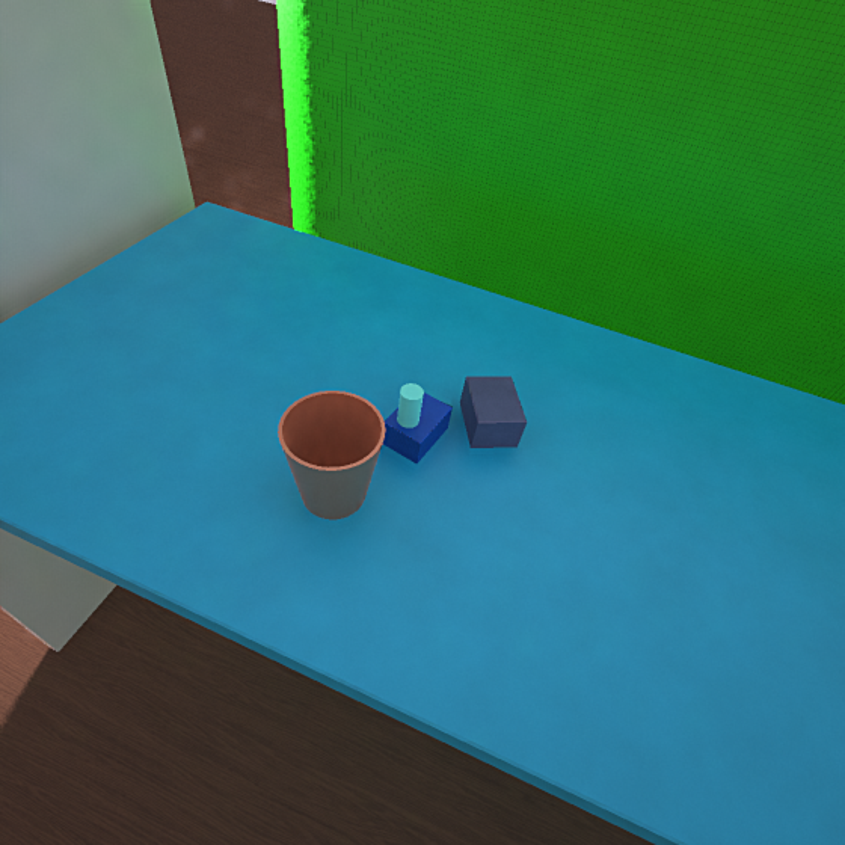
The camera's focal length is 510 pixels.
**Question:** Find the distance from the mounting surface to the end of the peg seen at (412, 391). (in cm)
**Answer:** around 4 centimeters

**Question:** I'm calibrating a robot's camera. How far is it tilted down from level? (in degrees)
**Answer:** around 48°

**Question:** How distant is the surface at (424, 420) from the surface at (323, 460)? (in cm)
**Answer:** around 10 centimeters

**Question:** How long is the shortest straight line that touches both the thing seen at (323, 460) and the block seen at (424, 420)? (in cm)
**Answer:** around 4 centimeters

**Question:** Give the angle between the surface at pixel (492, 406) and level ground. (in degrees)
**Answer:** around 0°

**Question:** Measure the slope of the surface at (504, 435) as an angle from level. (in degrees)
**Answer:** around 90°

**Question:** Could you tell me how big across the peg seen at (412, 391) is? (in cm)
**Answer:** around 2 centimeters

